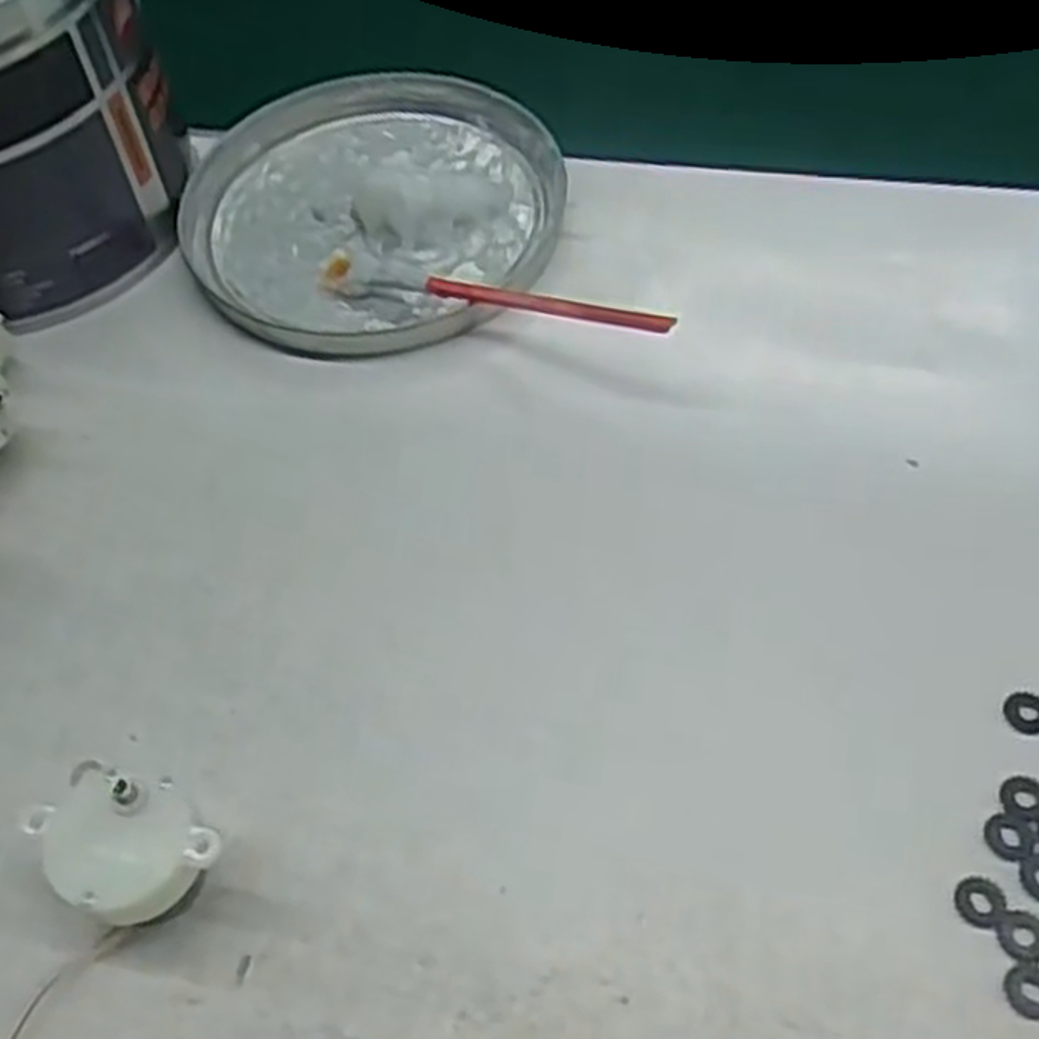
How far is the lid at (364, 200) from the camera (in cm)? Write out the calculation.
Edge pixels: (177, 212), (565, 210)
Physical size across the view ≈ 13.3 cm
Size in pixels = √((565 − 177)² + (212 − 210)²) = 388 px
Focal length ≈ 1100 px
Distance from the camera = focal length × physical size ÷ size in pixels = 1100 × 13.3 ÷ 388 = 37.7 cm
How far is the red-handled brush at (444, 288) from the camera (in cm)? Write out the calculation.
Edge pixels: (320, 267), (667, 334)
Physical size across the view ≈ 10.7 cm
Size in pixels = √((667 − 320)² + (334 − 267)²) = 353 px
Distance from the camera = focal length × physical size ÷ size in pixels = 1100 × 10.7 ÷ 353 = 33.3 cm
